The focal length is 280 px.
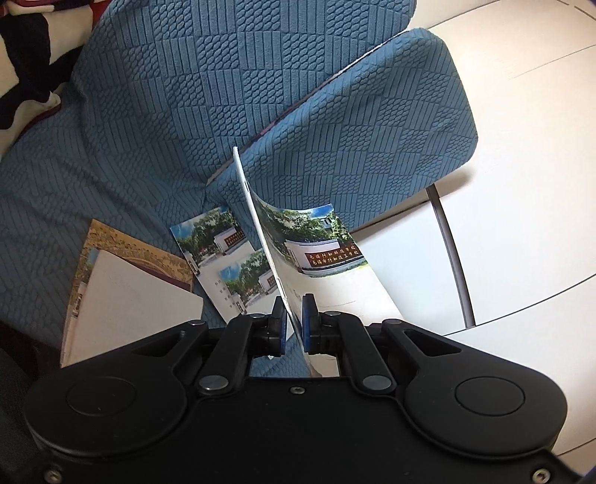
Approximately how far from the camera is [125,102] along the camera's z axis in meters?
0.383

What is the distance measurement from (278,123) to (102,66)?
1.155 ft

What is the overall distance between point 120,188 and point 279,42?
35.2cm

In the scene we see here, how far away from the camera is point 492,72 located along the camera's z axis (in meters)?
0.694

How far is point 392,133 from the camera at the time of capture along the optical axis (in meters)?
0.504

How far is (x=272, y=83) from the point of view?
1.366 ft

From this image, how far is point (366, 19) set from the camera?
1.077 ft

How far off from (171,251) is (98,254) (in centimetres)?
15.6

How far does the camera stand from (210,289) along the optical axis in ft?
1.567

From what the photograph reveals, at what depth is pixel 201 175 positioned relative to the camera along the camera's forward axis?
541 mm

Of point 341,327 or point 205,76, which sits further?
point 205,76

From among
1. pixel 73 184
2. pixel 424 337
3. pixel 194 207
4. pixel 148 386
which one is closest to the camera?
pixel 148 386

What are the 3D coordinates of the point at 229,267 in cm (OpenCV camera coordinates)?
(-13.5, 6.2, 53.4)

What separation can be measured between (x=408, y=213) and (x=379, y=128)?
369mm

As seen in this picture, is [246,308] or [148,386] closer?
[148,386]

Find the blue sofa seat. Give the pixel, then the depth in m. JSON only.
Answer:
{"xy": [93, 179], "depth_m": 0.350}

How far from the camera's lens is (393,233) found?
31.18 inches

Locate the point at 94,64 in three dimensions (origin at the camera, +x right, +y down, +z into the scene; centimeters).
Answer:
(-35.3, -29.8, 31.2)
